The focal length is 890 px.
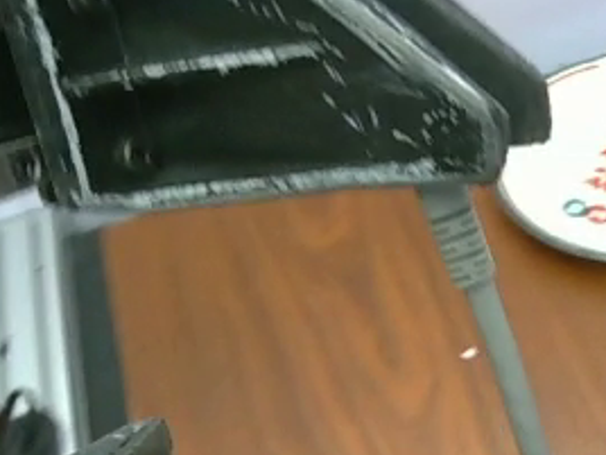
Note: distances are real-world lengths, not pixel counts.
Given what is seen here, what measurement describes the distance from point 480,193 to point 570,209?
0.227ft

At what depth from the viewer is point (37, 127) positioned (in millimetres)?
175

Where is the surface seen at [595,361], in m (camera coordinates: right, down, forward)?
(0.177, 0.080, 0.517)

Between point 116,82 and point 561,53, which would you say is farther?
point 561,53

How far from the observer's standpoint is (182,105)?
0.569 feet

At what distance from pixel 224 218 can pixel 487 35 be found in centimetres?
52.9

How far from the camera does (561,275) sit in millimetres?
566

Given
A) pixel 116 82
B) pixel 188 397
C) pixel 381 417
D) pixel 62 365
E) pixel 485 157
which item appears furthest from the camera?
pixel 62 365

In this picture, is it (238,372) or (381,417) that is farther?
(238,372)

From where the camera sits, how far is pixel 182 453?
0.553m

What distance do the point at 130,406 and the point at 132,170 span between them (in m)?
0.436

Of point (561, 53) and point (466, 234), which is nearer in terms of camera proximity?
point (466, 234)

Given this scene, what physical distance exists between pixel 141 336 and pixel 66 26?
1.558 ft

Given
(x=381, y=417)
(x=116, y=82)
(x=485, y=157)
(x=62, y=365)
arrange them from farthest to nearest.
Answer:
(x=62, y=365) > (x=381, y=417) > (x=116, y=82) > (x=485, y=157)

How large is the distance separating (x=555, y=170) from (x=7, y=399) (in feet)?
1.326

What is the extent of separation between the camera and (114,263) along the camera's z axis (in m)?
0.681

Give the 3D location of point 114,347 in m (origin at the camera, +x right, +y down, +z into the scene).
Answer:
(-0.128, 0.083, 0.627)

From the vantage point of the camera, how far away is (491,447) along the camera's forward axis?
0.498 metres

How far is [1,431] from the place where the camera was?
1.519 feet

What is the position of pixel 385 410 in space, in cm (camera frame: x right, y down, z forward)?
(5.0, 11.2, 53.4)

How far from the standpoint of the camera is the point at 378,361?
55.9cm

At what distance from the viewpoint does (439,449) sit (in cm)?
50.6

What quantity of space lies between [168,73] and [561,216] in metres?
0.463
